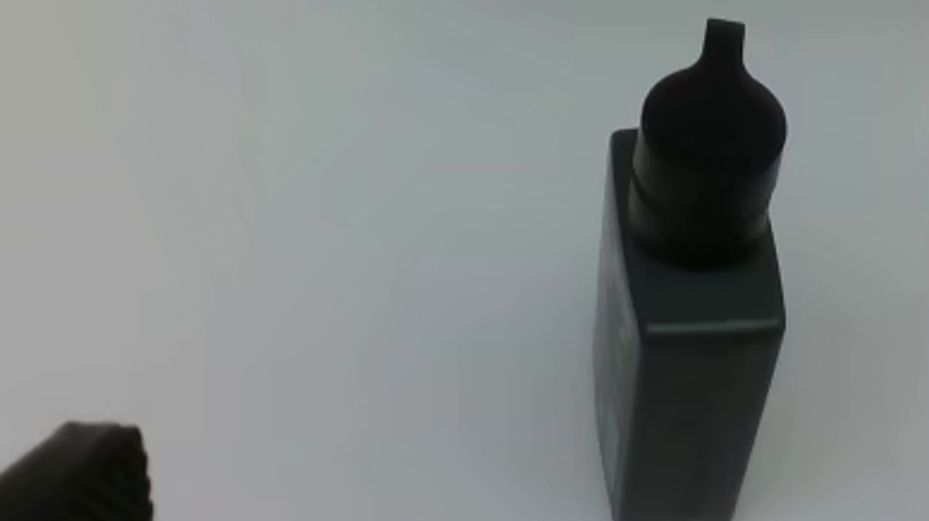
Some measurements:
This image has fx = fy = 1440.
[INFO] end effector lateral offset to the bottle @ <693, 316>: right by 19 millimeters
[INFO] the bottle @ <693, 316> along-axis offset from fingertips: 151 millimeters
